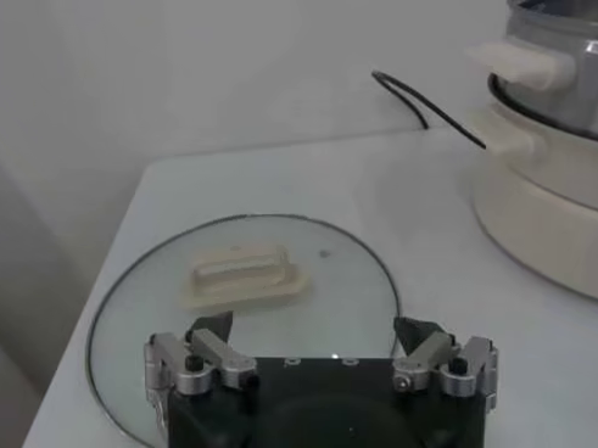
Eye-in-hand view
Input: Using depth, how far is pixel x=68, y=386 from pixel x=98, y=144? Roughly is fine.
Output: ~39 cm.
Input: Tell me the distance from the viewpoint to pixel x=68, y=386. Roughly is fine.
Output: ~32 cm.
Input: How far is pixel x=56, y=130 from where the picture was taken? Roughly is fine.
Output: ~57 cm.
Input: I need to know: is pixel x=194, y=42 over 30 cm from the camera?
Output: Yes.
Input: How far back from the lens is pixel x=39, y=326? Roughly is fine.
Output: ~77 cm.
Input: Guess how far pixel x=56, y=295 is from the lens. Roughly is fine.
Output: ~73 cm.
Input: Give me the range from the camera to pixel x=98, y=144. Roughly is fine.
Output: ~60 cm.
